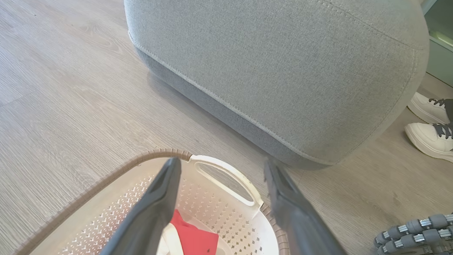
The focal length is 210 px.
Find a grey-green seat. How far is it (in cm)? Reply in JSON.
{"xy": [277, 66], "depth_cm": 33.0}
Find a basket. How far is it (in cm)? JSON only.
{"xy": [230, 174], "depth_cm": 27.4}
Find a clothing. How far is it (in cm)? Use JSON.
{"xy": [196, 253], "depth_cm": 28.7}
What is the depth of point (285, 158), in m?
0.453
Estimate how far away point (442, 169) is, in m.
0.699
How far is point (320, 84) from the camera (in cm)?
31.1
